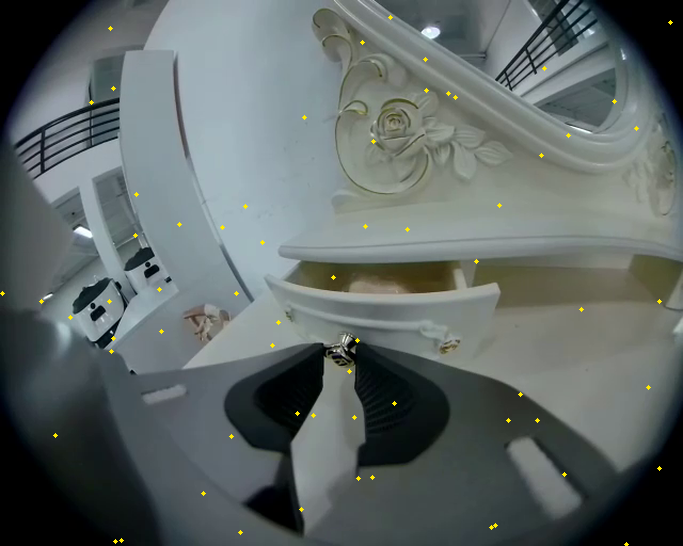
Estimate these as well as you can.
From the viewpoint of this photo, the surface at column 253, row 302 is 0.259 m away.
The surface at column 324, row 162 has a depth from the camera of 0.269 m.
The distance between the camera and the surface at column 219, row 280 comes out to 0.629 m.
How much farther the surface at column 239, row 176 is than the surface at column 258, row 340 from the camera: 0.201 m.
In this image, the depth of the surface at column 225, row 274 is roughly 0.656 m.
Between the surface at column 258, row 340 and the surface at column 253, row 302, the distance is 0.097 m.
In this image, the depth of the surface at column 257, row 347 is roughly 0.172 m.
